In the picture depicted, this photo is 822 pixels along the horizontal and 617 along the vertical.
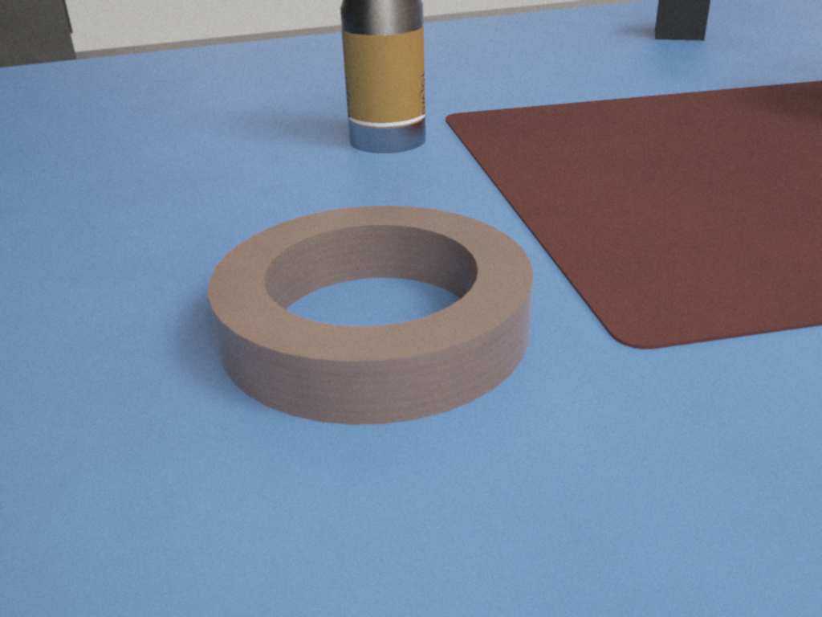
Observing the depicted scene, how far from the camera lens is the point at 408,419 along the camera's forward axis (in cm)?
24.5

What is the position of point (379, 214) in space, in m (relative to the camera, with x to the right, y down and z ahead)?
(-0.013, -0.039, 0.323)

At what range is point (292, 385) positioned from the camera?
9.55 inches

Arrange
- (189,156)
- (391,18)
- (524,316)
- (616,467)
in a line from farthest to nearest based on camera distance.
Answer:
(189,156), (391,18), (524,316), (616,467)

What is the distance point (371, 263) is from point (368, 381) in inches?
3.76

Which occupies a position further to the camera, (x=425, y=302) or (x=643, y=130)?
(x=643, y=130)

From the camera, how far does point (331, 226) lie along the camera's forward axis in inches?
12.34

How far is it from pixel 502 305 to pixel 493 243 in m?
0.05

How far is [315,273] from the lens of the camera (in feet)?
1.03

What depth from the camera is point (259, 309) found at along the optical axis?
0.26 meters

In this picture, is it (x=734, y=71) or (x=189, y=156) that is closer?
(x=189, y=156)

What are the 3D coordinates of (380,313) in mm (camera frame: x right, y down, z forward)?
(-12, 2, 302)

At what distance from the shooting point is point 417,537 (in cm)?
20.4

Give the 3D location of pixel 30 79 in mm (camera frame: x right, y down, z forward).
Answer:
(-303, -181, 626)

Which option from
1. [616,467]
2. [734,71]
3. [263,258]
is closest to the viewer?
[616,467]

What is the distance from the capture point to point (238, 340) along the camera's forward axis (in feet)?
0.81

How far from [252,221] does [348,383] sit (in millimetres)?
167

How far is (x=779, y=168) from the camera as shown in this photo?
0.41 meters

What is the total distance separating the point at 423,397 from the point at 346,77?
26.2 cm

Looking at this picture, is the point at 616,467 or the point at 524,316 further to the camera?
the point at 524,316

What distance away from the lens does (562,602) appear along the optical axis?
0.19 m

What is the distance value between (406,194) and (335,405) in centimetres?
18.3

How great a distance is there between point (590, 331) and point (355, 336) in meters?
0.09
